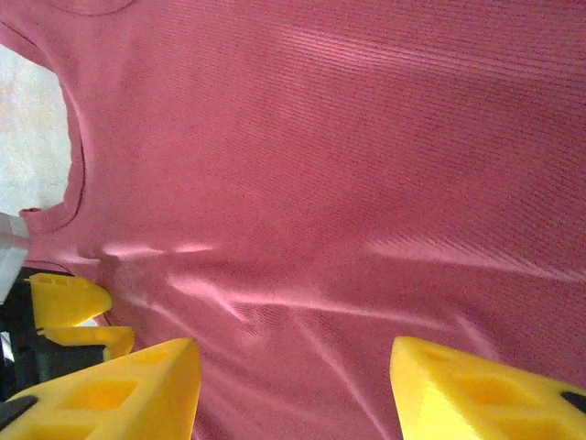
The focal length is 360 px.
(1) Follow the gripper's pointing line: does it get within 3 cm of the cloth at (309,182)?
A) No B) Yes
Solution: B
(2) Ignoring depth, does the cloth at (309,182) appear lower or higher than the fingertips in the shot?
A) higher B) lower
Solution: A
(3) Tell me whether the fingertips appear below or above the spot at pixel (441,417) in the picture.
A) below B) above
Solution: B
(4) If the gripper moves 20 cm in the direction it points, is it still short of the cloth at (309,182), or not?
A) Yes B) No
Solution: B
